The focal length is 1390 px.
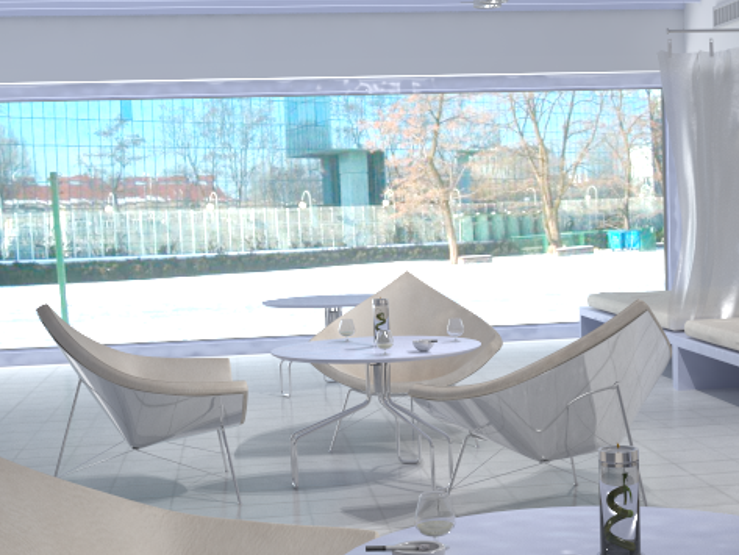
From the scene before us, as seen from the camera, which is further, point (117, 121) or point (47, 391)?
point (117, 121)

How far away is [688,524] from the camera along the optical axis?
2.34 metres

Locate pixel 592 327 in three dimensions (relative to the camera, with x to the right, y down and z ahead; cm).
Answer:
(159, 35, 976)

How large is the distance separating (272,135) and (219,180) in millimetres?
591

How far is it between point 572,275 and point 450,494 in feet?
23.8

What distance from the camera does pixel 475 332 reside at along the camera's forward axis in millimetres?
6472

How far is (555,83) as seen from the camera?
1045 cm

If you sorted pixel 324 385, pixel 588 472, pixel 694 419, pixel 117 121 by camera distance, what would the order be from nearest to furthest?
pixel 588 472 → pixel 694 419 → pixel 324 385 → pixel 117 121

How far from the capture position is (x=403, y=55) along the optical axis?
33.4 feet

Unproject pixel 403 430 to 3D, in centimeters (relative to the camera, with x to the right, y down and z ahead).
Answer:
(17, 74, 664)

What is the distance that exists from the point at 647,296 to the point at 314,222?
367 centimetres

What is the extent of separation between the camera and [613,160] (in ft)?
40.0

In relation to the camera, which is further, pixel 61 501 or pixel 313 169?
pixel 313 169

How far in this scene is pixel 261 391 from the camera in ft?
27.1

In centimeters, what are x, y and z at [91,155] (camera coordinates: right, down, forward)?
(-230, -101, 1177)

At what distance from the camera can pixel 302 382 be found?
8599 mm

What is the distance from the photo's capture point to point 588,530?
233 centimetres

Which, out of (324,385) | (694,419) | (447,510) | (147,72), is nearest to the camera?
(447,510)

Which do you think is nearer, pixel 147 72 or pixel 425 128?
pixel 147 72

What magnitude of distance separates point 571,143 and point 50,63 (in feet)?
15.0

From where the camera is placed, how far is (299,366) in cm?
942

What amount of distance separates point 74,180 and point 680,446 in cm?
714

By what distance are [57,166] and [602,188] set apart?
15.3ft
